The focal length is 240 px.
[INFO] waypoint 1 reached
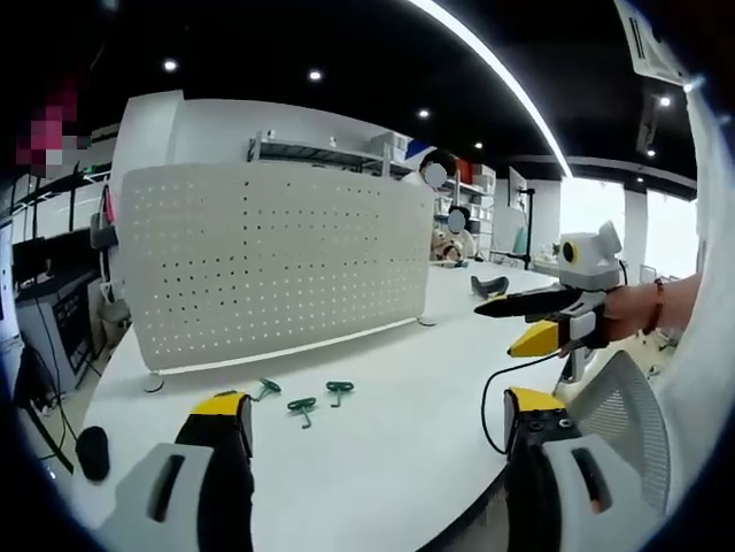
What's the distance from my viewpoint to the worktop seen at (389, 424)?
approx. 30.0 centimeters
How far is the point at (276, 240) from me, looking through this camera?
approx. 41.1 centimeters
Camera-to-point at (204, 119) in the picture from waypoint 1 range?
approx. 174.7 centimeters
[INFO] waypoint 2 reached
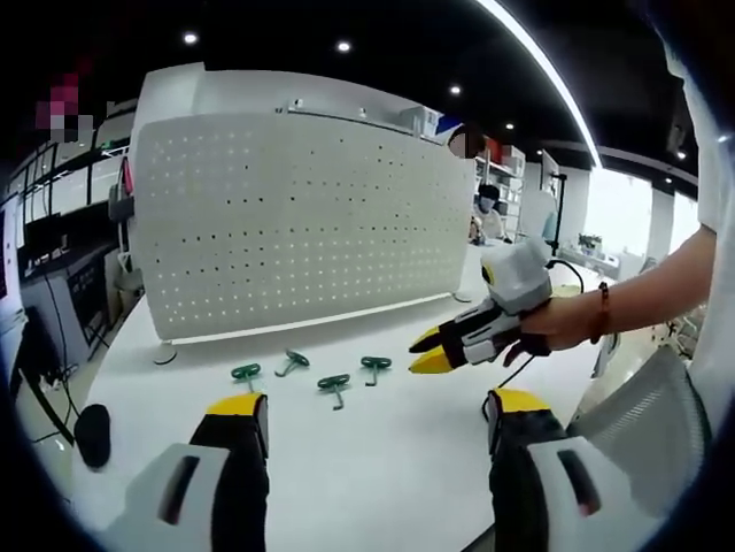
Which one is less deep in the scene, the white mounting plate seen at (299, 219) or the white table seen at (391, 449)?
the white table
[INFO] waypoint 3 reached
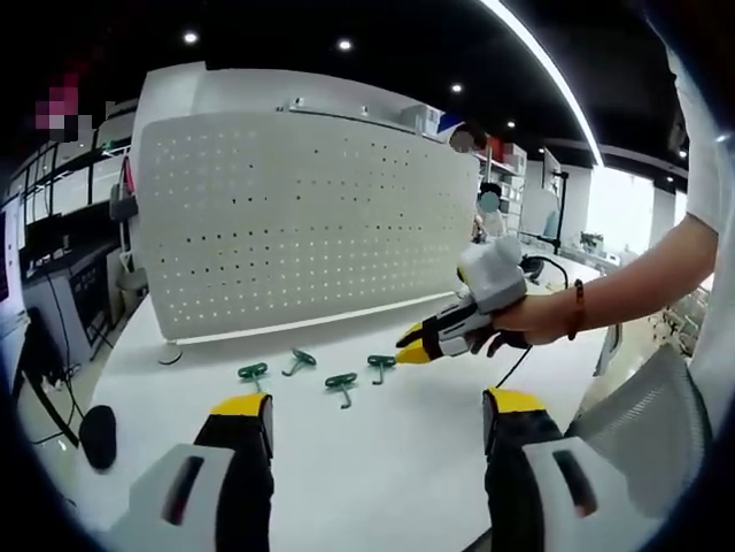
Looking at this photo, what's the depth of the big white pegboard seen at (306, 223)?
approx. 37.9 centimeters
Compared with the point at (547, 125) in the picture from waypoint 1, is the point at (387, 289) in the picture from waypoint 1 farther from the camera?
no
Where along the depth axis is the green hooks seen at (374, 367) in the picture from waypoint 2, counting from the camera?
approx. 33.9 centimeters
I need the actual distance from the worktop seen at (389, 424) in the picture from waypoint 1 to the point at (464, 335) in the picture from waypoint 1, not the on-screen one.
approx. 36.9 centimeters
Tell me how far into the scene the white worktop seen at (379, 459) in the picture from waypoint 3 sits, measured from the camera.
approx. 20.1 centimeters
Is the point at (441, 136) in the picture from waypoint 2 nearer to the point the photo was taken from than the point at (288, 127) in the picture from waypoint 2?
no
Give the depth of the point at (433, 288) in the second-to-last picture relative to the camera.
approx. 59.8 centimeters
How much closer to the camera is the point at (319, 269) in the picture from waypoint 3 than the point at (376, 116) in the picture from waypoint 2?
224.5 centimeters
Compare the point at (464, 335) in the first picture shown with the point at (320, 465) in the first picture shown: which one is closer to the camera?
the point at (320, 465) in the first picture shown
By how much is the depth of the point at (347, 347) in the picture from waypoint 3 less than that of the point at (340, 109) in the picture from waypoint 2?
202.5 centimeters
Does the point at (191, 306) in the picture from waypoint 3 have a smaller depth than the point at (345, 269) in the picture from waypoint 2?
yes
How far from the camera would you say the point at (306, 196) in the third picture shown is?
approx. 36.2 centimeters
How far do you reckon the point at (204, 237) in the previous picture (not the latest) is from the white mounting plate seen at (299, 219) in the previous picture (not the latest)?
approx. 15.7 centimeters
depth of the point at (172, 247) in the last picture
approx. 27.4 centimeters
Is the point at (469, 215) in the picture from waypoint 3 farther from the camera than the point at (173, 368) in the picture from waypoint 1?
yes
